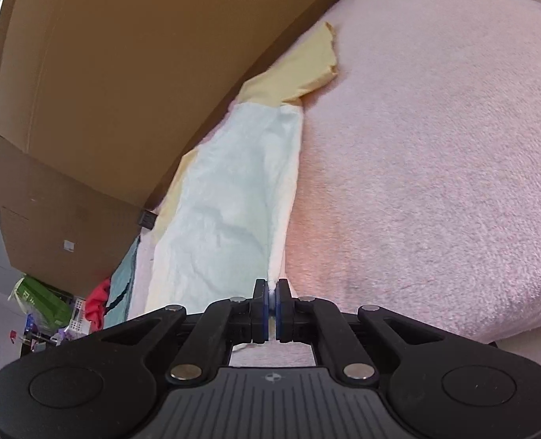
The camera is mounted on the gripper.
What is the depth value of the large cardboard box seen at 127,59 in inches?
15 inches
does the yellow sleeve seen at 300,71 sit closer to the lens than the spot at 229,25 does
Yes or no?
yes
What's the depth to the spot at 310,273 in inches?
8 inches
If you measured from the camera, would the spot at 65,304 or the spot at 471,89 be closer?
the spot at 471,89
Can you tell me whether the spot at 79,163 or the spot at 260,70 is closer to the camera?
the spot at 260,70
